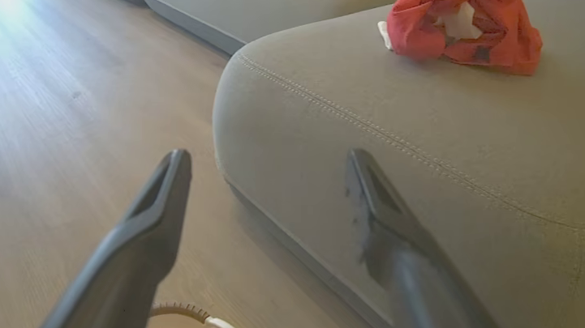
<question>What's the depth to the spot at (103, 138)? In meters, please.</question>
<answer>Around 0.948m.</answer>
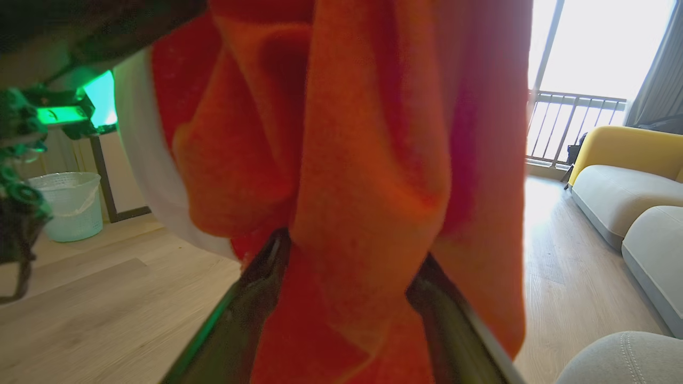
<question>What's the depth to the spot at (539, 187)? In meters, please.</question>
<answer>Around 2.404m.</answer>
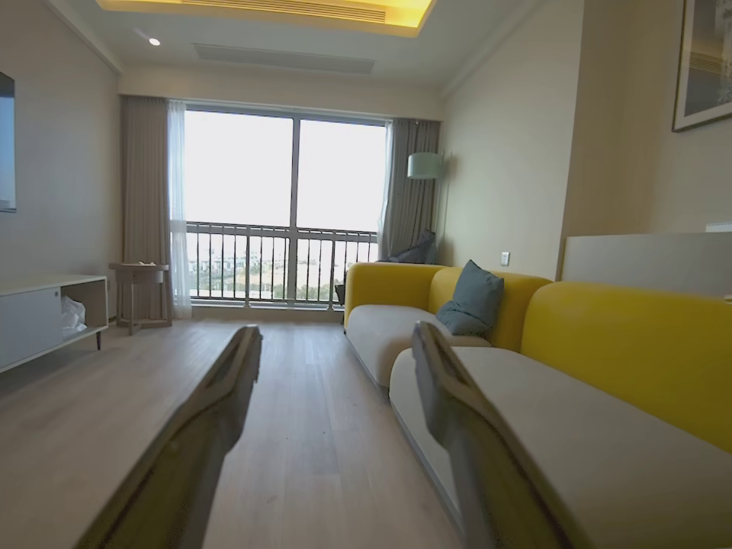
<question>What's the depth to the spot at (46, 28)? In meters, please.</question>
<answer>Around 2.137m.</answer>
